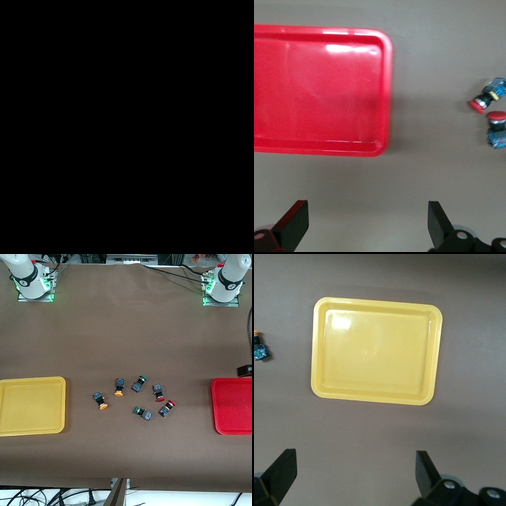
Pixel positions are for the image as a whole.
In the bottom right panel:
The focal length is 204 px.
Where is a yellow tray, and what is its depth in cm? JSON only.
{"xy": [320, 348], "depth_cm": 55.4}
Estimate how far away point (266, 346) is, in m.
0.569
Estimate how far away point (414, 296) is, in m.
0.542
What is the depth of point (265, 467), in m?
0.613
